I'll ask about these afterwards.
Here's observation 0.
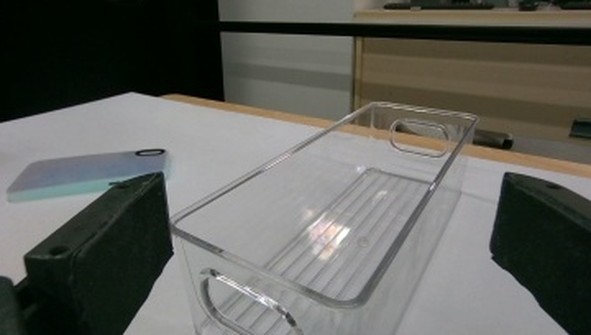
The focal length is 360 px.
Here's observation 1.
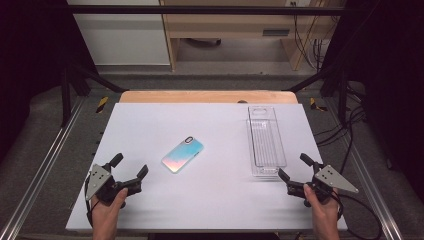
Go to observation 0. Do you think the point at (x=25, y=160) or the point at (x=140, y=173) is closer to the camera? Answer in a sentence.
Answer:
That would be the point at (x=140, y=173).
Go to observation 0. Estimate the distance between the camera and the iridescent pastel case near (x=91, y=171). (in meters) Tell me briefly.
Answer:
Roughly 0.37 m from the viewpoint.
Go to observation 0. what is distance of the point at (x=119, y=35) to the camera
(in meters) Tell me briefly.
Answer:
1.42 m or so.
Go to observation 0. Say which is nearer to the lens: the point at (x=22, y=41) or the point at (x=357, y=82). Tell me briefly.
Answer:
the point at (x=22, y=41)
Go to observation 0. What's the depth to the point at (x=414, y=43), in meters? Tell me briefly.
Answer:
About 1.35 m from the camera.
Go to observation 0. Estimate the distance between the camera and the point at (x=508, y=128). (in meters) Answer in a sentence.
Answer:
It's about 1.29 m away.
